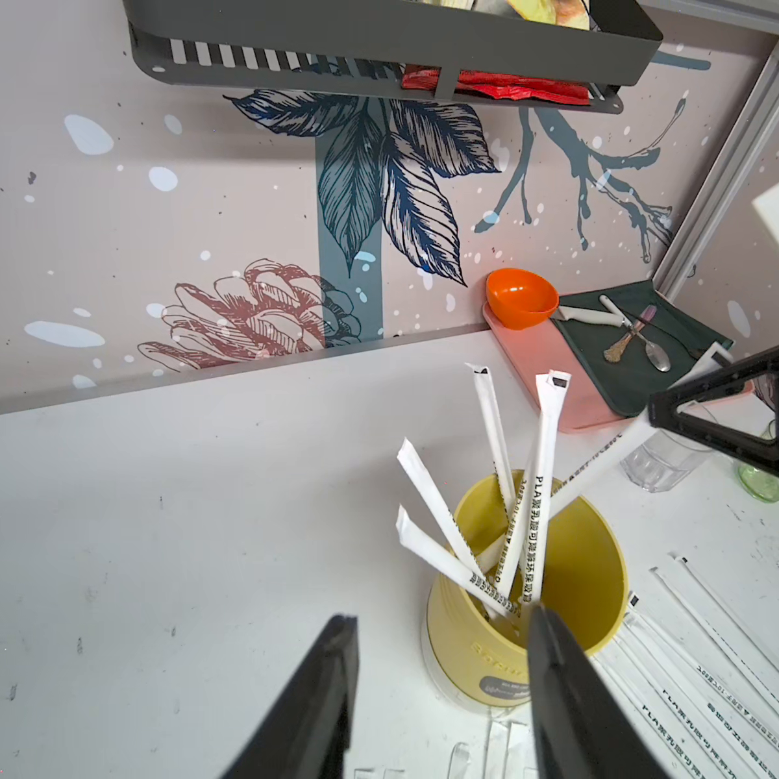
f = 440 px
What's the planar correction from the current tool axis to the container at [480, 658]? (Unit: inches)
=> Shift 0.9 in to the right and 6.8 in down.
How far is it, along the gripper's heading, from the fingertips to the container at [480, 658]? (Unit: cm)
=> 10.2 cm along the approach axis.
